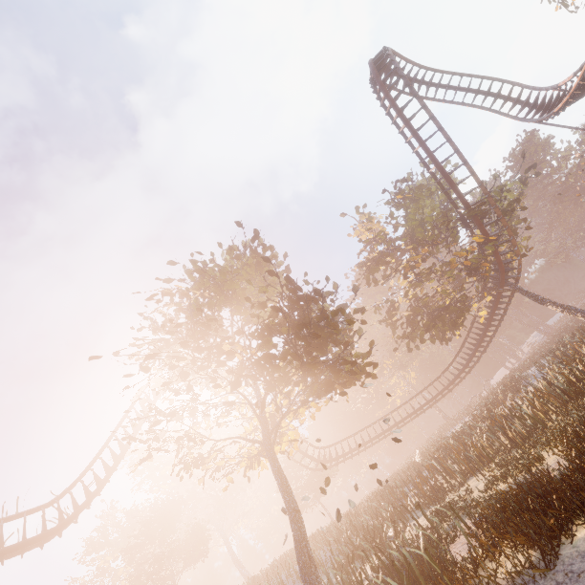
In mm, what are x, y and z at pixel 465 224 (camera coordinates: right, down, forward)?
(12164, -4775, 21587)

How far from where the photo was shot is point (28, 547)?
16376mm

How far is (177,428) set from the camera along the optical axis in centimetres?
5388

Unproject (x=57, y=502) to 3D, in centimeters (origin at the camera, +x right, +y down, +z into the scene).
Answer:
(-1311, 1172, 1699)

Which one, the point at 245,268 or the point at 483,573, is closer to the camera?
the point at 483,573

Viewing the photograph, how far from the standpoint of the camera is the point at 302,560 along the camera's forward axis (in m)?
9.76

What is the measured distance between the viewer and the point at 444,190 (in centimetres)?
2156

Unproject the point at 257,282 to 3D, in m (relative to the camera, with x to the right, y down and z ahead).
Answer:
(-1.94, -0.53, 16.82)

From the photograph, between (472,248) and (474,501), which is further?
(472,248)

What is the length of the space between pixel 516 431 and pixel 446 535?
23.8ft

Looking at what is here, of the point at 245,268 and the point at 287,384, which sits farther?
the point at 245,268

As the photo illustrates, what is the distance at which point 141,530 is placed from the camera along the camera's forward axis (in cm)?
3300

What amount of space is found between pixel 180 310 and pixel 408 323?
786 inches

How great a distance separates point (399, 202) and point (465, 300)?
33.2 ft

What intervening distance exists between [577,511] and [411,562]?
3640 millimetres

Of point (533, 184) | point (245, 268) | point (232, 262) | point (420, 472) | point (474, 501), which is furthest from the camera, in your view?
point (533, 184)

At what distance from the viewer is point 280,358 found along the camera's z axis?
10.4 metres

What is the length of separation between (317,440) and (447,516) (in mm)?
5034

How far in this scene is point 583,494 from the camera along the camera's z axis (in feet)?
16.4

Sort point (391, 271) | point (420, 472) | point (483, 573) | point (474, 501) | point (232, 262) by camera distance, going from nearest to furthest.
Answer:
point (483, 573) < point (474, 501) < point (232, 262) < point (420, 472) < point (391, 271)

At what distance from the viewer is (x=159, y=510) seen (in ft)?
115

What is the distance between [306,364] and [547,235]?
299 ft

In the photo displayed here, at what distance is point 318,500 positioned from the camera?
40709mm
